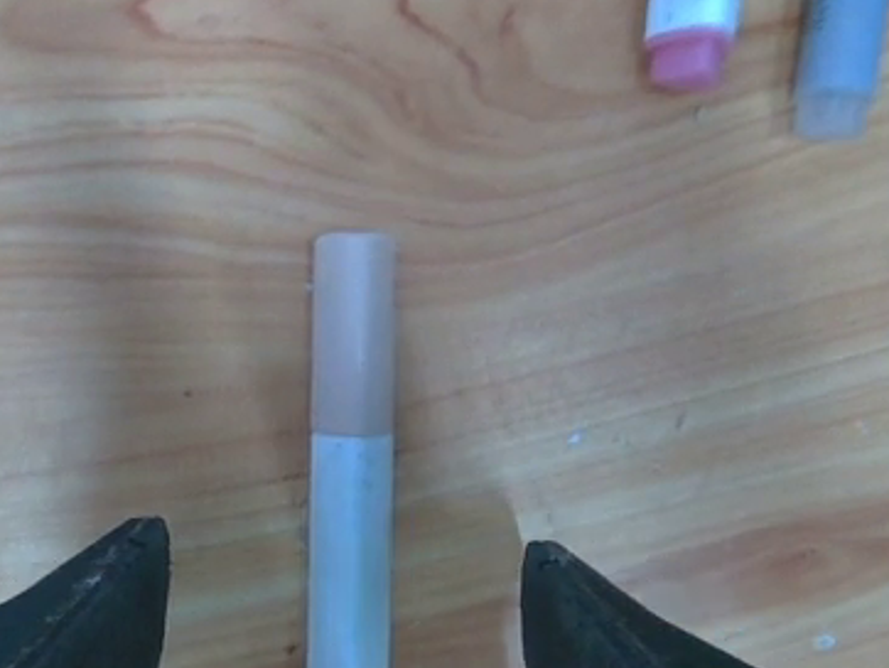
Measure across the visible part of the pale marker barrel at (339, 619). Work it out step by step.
Physical size ≈ 1.4 cm
Endpoints: (305, 619), (391, 620)
Size in pixels = sqrt((391 - 305)^2 + (620 - 619)^2) = 86 px
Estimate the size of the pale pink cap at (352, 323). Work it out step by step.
Physical size ≈ 3.0 cm
Endpoints: (352, 234), (352, 435)
Size in pixels = 435 - 234 = 201 px
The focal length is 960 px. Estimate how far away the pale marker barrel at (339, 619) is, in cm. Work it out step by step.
Distance = focal length * physical size / size in pixels = 960 * 1.4 / 86 = 15.6 cm
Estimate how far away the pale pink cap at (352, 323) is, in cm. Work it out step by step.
Distance = focal length * physical size / size in pixels = 960 * 3.0 / 201 = 14.3 cm
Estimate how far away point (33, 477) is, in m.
0.152
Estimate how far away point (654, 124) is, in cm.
15.1
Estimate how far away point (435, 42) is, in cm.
14.8
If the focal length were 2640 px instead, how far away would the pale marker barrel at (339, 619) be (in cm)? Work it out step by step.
Distance = focal length * physical size / size in pixels = 2640 * 1.4 / 86 = 43.0 cm
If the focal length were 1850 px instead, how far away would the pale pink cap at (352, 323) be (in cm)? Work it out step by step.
Distance = focal length * physical size / size in pixels = 1850 * 3.0 / 201 = 27.6 cm
